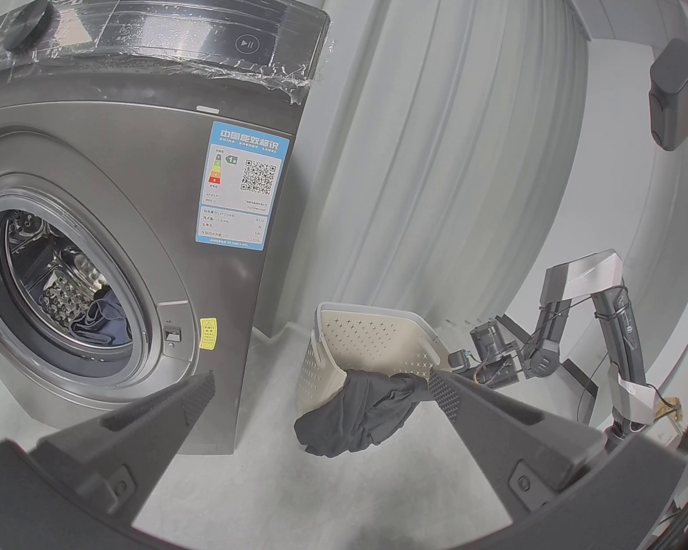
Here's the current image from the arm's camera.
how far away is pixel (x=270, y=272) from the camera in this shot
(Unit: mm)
About 785 millimeters
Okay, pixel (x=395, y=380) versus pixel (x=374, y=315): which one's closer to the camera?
Pixel (x=395, y=380)
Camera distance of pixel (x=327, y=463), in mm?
About 553 millimeters
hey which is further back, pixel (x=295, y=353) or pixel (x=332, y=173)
Pixel (x=295, y=353)
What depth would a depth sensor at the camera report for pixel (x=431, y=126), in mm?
About 741 millimeters
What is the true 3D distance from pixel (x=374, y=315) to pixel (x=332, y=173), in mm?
About 497 millimeters
